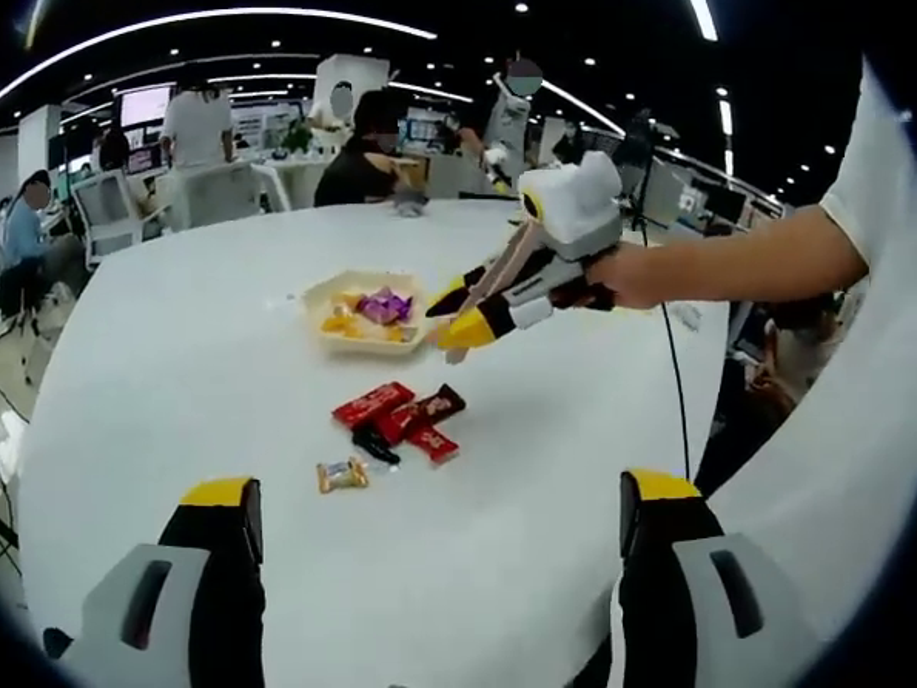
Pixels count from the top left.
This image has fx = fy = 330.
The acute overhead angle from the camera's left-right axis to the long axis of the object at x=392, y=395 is 47 deg.
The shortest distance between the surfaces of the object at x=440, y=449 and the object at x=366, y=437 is 23 mm.
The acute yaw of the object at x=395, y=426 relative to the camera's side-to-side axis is 41 deg.
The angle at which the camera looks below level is 35 deg.
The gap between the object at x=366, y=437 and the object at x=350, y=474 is 17 mm.
